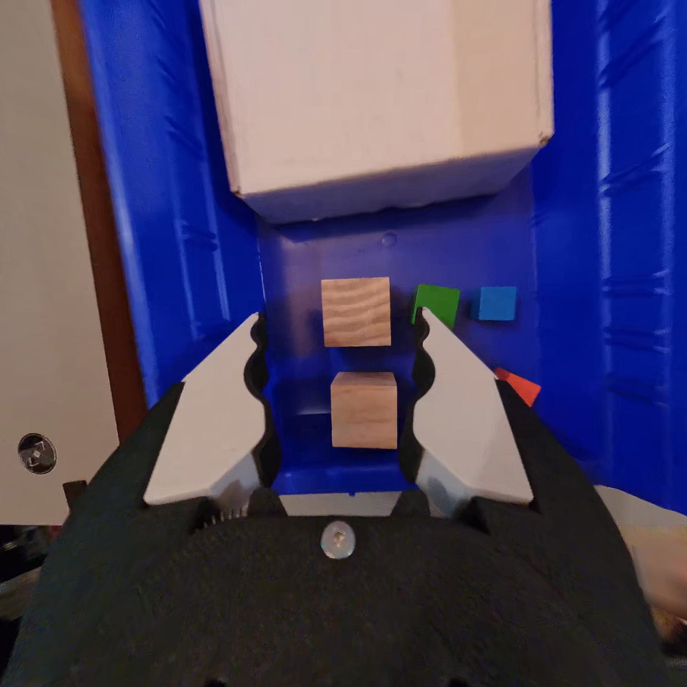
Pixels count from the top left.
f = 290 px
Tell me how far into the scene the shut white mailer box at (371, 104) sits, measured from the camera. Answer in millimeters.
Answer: Approximately 137 millimeters
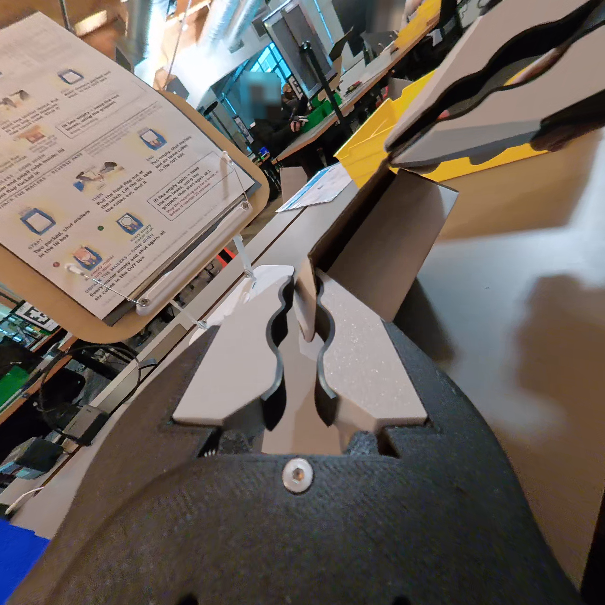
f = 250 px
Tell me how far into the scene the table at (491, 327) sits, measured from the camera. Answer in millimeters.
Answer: Approximately 195 millimeters
